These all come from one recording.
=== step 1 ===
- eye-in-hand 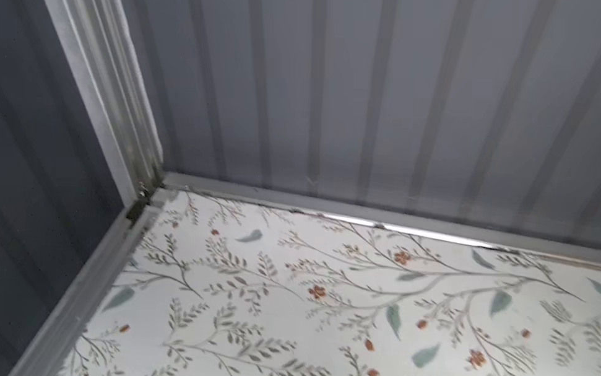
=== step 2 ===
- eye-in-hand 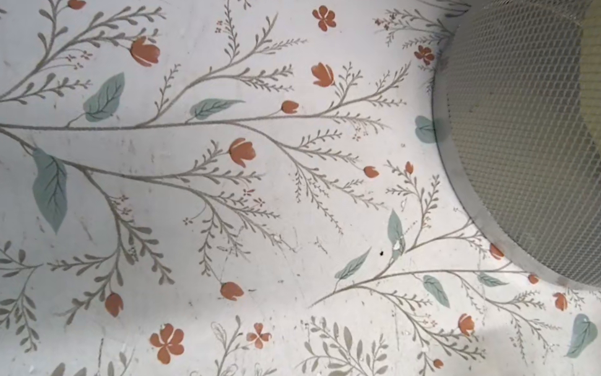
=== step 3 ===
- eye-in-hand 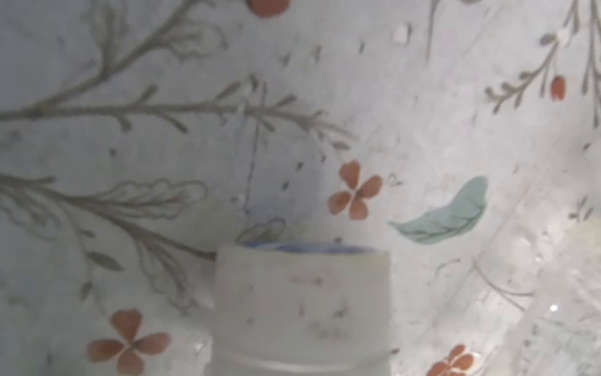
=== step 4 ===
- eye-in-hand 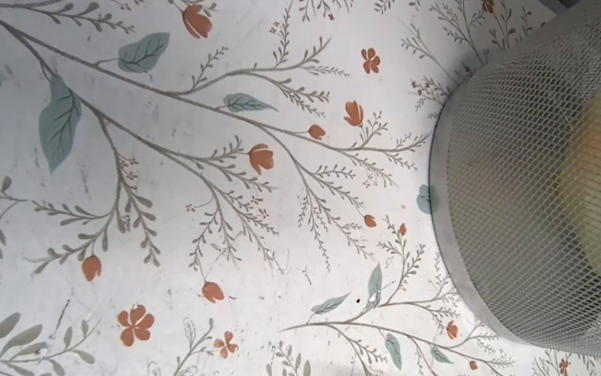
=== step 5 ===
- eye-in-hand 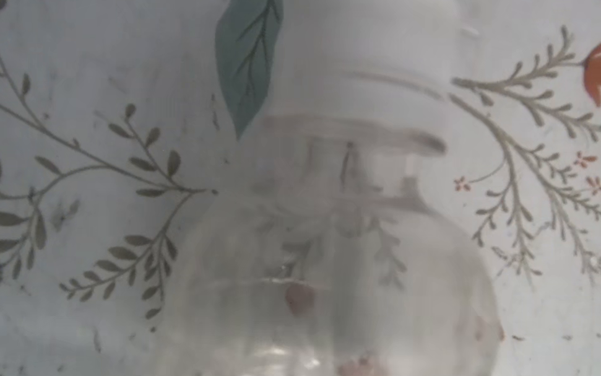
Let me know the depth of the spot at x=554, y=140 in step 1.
I'd say 38.9 cm.
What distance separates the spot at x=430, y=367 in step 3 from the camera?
Somewhere near 11.8 cm.
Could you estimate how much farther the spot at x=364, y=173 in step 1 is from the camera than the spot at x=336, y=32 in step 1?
8.5 cm behind.
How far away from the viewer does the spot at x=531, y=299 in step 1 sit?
Estimated at 37.0 cm.
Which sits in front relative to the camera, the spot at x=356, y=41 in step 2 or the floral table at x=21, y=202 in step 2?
The floral table at x=21, y=202 in step 2 sits closer.
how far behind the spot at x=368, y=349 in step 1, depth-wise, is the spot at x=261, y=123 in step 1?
The spot at x=261, y=123 in step 1 is farther by 12.2 cm.
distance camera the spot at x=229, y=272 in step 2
Maybe 21.6 cm.
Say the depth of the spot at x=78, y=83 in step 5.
Depth: 10.2 cm.
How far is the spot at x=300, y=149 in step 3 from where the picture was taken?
The depth is 8.4 cm.
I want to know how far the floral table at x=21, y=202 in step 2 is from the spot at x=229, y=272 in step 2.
10.4 cm
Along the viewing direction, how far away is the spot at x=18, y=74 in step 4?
Somewhere near 18.6 cm.
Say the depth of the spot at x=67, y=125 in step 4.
19.1 cm.
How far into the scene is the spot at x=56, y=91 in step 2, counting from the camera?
Somewhere near 22.1 cm.
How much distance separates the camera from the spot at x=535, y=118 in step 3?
It's about 10.7 cm away.
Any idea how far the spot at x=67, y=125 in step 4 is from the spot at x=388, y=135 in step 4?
approx 18.9 cm
